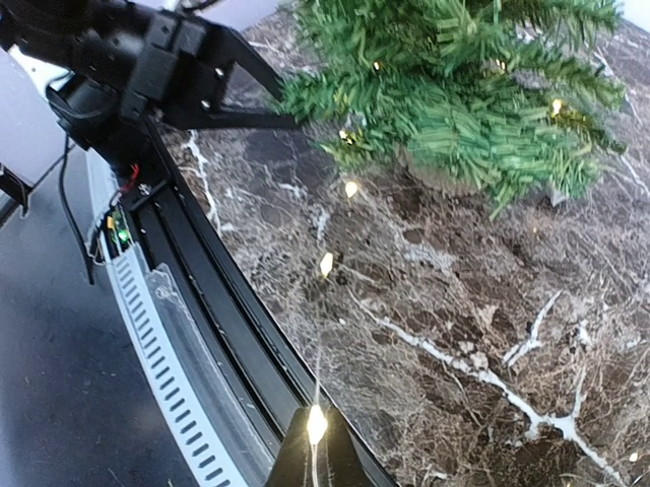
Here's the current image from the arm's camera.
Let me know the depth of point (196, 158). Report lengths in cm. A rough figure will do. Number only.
39
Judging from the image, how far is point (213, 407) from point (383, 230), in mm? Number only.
196
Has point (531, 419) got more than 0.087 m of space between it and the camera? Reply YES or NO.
YES
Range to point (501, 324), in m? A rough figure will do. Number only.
0.22
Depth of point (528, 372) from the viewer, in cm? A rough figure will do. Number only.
20
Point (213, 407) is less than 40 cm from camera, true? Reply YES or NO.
YES
